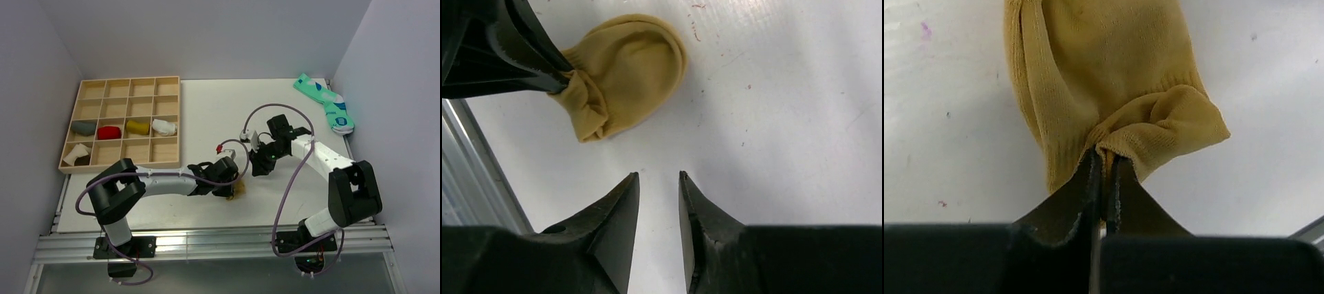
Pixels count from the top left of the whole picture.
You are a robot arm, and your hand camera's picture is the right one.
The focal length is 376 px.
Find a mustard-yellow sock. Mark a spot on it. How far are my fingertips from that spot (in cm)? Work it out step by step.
Where the fingertips would meet: at (1110, 159), depth ≈ 14.9 cm
Mustard-yellow sock: at (1099, 64), depth ≈ 13.8 cm
Ahead = object depth - fingertip depth = 13.8 - 14.9 = -1.1 cm
Right of the fingertips ≈ -0.4 cm
Down from the fingertips ≈ -3.6 cm
Total distance = sqrt(ahead^2 + right^2 + down^2) = sqrt((-1.1)^2 + (-0.4)^2 + (-3.6)^2) = 3.8 cm
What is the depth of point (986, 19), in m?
0.12
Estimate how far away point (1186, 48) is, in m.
0.15
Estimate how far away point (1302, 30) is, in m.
0.18
